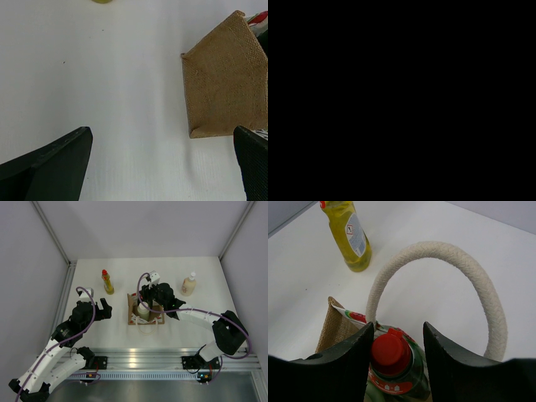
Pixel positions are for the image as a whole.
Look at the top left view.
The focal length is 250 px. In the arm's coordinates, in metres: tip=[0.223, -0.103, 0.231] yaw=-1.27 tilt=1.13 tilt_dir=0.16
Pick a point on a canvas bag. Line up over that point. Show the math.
Canvas bag: at (225, 76)
Where the gripper would land: (121, 148)
Gap right in the image ≈ 0.115 m
Gap up in the image ≈ 0.084 m
Image right, in the arm's axes = (cos(yaw), sin(yaw)) = (cos(-1.27), sin(-1.27)) = (0.296, -0.955)
Image up, in the arm's axes = (-sin(yaw), cos(yaw)) = (0.955, 0.296)
Move = gap right * image right + gap up * image up = 0.115 * (0.296, -0.955) + 0.084 * (0.955, 0.296) = (0.114, -0.085) m
Target = tip + move = (0.223, -0.103) + (0.114, -0.085) = (0.337, -0.188) m
Distance to move = sqrt(0.114^2 + (-0.085)^2) = 0.142 m
Lined up before moving (within 0.02 m)? 0.142 >= 0.02, so no
